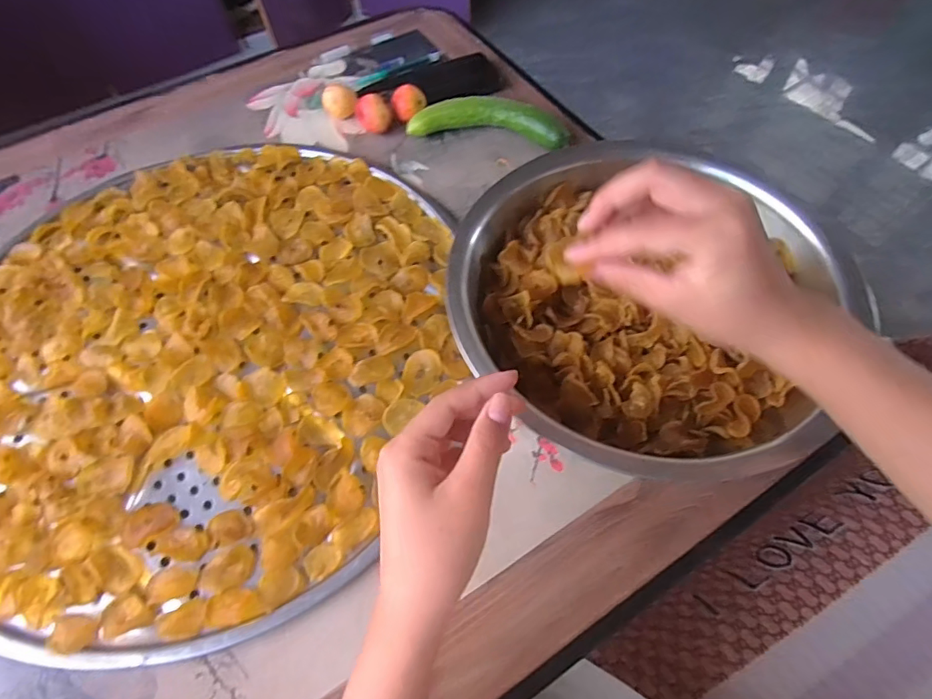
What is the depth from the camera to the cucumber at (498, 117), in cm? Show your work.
Edges: (408, 121), (570, 138)
Physical size across the line of sight ≈ 19.1 cm
Apparent size = √((570 − 408)² + (138 − 121)²) = 163 px
Focal length ≈ 510 px
Distance from the camera = focal length × physical size / apparent size = 510 × 19.1 / 163 = 59.8 cm
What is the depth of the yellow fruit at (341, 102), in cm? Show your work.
Edges: (339, 83), (339, 120)
Physical size across the line of sight ≈ 4.5 cm
Apparent size = 120 − 83 = 37 px
Distance from the camera = focal length × physical size / apparent size = 510 × 4.5 / 37 = 62.0 cm
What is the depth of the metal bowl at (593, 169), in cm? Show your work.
Edges: (446, 310), (879, 312)
Physical size across the line of sight ≈ 36.0 cm
Apparent size = √((879 − 446)² + (312 − 310)²) = 433 px
Distance from the camera = focal length × physical size / apparent size = 510 × 36.0 / 433 = 42.4 cm
